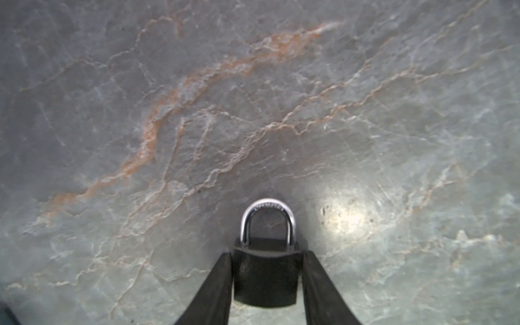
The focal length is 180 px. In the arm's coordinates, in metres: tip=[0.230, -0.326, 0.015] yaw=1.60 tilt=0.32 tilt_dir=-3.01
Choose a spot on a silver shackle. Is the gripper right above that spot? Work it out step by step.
Silver shackle: at (264, 203)
Going straight down, the gripper lands at: (261, 265)
Offset right in the image ≈ 0.001 m
Offset up in the image ≈ 0.030 m
Image right, in the arm's axes = (cos(yaw), sin(yaw)) = (cos(1.60), sin(1.60)) = (-0.029, 1.000)
Image up, in the arm's axes = (-sin(yaw), cos(yaw)) = (-1.000, -0.029)
Move = offset right * image right + offset up * image up = 0.001 * (-0.029, 1.000) + 0.030 * (-1.000, -0.029) = (-0.030, 0.000) m
Target = tip + move = (0.230, -0.326) + (-0.030, 0.000) = (0.200, -0.326) m
Length of the move = sqrt((-0.030)^2 + 0.000^2) = 0.030 m
Lined up (within 0.02 m)? 0.030 >= 0.02, so no
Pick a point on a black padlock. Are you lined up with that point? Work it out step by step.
Black padlock: at (266, 259)
Going straight down, the gripper lands at: (261, 265)
Offset right in the image ≈ 0.002 m
Offset up in the image ≈ 0.009 m
Image right, in the arm's axes = (cos(yaw), sin(yaw)) = (cos(1.60), sin(1.60)) = (-0.029, 1.000)
Image up, in the arm's axes = (-sin(yaw), cos(yaw)) = (-1.000, -0.029)
Move = offset right * image right + offset up * image up = 0.002 * (-0.029, 1.000) + 0.009 * (-1.000, -0.029) = (-0.009, 0.002) m
Target = tip + move = (0.230, -0.326) + (-0.009, 0.002) = (0.221, -0.324) m
Length of the move = sqrt((-0.009)^2 + 0.002^2) = 0.009 m
Lined up (within 0.02 m)? 0.009 < 0.02, so yes
